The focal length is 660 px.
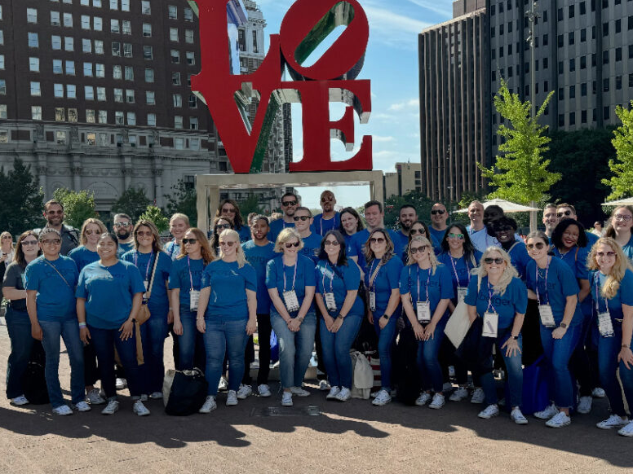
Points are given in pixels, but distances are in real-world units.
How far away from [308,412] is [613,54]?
81.4m

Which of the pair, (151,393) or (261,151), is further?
(261,151)

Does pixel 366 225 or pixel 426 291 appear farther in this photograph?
pixel 366 225

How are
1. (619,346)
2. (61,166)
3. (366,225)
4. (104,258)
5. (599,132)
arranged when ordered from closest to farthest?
(619,346)
(104,258)
(366,225)
(599,132)
(61,166)

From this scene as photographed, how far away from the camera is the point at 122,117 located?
80932 mm

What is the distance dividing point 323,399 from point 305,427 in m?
1.06

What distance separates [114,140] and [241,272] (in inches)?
3077

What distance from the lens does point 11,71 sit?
242ft

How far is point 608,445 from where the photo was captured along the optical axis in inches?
219

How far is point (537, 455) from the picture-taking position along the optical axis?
17.6 feet

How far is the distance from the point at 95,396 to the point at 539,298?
4.90 meters

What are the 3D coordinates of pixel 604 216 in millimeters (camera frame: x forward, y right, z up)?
(62815, 28069, 2019)

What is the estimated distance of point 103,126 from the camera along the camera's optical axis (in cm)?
7961

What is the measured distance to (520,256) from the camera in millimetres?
6929

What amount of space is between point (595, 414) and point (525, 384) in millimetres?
793

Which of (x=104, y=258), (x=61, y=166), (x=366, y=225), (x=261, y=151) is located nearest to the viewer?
(x=104, y=258)

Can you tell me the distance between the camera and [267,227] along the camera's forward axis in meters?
7.89

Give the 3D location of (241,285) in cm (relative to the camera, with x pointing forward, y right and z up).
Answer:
(697, -79, -51)

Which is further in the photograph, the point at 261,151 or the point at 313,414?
the point at 261,151

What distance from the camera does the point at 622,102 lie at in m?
74.7

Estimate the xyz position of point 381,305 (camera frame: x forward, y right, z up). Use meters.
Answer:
(7.09, 0.70, -0.73)

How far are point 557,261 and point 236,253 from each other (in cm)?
323

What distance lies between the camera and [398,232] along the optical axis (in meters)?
8.29
